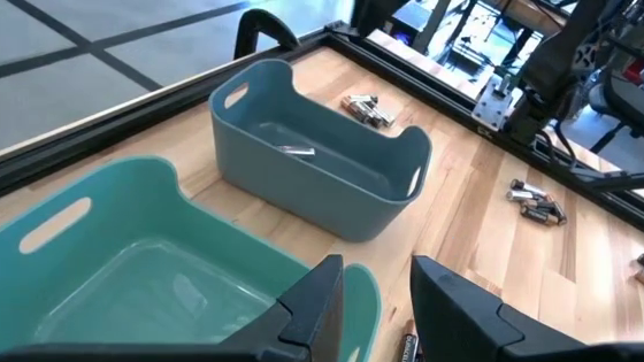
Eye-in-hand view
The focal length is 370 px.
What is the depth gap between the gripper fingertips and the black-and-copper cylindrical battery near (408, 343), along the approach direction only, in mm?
The black-and-copper cylindrical battery near (408, 343) is 155 millimetres ahead.
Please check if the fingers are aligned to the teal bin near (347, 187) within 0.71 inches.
nope
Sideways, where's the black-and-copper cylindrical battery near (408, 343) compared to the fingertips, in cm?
Just about 4.2 centimetres to the right.
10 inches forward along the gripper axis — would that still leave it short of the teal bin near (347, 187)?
nope
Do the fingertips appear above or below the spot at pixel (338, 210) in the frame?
In the frame, the fingertips are below the spot at pixel (338, 210).
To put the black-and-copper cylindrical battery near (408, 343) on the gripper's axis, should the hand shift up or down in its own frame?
To aim directly at the black-and-copper cylindrical battery near (408, 343), the end effector must shift, in its own frame, down.
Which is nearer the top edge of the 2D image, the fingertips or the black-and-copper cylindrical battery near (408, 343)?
The fingertips are closer to the top edge than the black-and-copper cylindrical battery near (408, 343).
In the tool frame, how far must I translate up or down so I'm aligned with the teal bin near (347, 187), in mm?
For the arm to point straight at the teal bin near (347, 187), its up/down shift in the gripper's frame is 33 millimetres down.
